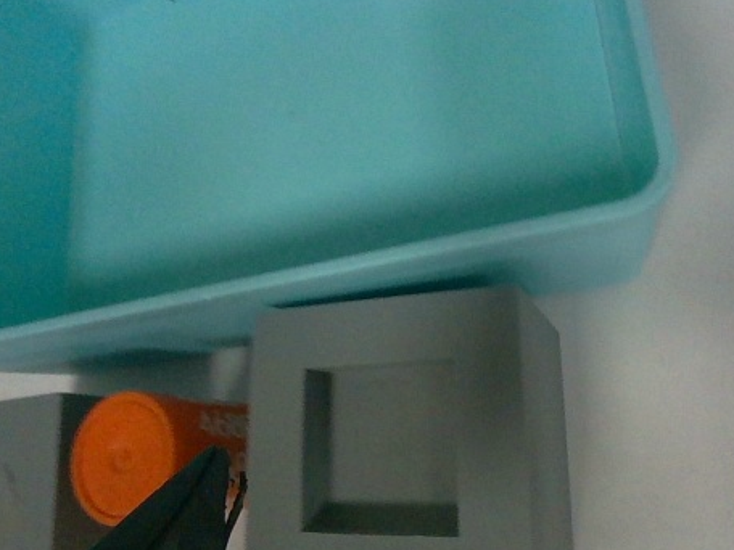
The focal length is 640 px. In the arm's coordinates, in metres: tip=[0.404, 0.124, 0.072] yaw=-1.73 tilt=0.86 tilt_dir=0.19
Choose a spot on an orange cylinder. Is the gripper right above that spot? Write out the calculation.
Orange cylinder: at (137, 438)
Spot straight below the gripper: (557, 469)
Error right in the picture ≈ -0.140 m
Error up in the picture ≈ 0.009 m
Picture right, in the arm's axes = (cos(yaw), sin(yaw)) = (cos(-1.73), sin(-1.73)) = (-0.159, -0.987)
Picture up, in the arm's axes = (-sin(yaw), cos(yaw)) = (0.987, -0.159)
Move = error right × picture right + error up × picture up = -0.140 × (-0.159, -0.987) + 0.009 × (0.987, -0.159) = (0.031, 0.137) m
Target = tip + move = (0.404, 0.124) + (0.031, 0.137) = (0.435, 0.261) m
Length of the move = √(0.031² + 0.137²) = 0.140 m
Lined up (within 0.02 m)? 0.140 ≥ 0.02, so no
